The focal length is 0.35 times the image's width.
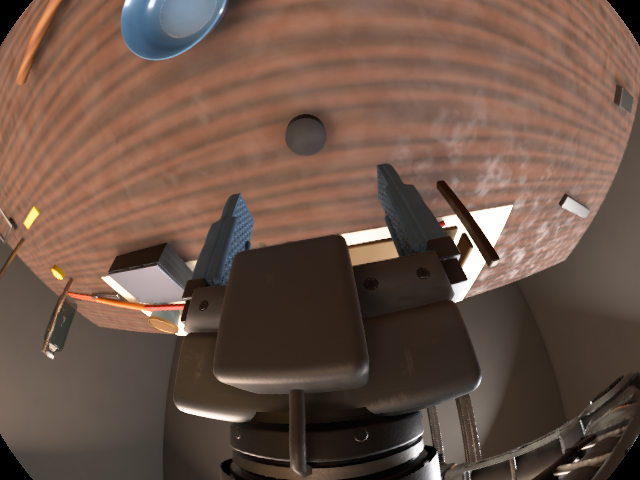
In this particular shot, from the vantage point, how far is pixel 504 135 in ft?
0.741

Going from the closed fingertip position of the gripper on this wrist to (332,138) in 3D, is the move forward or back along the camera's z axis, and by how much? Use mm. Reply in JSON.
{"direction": "forward", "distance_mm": 86}

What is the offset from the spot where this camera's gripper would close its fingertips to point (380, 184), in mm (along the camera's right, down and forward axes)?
(46, -4, -14)

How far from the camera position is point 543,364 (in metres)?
1.246

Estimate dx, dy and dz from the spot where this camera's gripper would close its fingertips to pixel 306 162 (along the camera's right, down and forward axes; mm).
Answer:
(-10, -61, 107)

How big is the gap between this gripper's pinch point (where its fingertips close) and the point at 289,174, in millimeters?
131

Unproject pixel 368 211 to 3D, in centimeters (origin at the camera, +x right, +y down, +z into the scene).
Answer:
(7.1, -4.2, 32.3)

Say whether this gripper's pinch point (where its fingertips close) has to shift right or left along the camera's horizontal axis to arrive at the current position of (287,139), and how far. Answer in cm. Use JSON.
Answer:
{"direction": "left", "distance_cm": 2.8}

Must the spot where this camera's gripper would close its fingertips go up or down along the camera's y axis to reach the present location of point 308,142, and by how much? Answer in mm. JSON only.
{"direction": "up", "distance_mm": 68}

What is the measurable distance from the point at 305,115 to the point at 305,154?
0.142 feet

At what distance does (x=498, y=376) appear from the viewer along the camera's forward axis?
139.6 cm

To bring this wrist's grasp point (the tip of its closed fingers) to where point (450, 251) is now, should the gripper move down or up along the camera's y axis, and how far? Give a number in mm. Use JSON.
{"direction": "down", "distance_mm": 37}

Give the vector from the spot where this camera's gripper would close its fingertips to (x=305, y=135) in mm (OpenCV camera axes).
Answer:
(-8, -74, 57)

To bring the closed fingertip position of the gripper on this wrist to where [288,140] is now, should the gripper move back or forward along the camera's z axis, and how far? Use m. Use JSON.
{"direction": "forward", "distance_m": 0.064}

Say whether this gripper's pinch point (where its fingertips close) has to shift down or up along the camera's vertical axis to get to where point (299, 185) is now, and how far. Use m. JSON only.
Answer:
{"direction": "up", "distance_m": 0.038}

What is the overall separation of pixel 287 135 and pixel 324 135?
39 mm

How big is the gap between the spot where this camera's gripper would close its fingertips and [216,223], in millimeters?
67

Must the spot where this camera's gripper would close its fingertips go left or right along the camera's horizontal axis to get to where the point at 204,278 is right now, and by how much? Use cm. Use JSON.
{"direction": "left", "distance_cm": 4.8}

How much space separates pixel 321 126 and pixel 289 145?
4.0 cm

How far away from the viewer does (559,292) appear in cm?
125.1
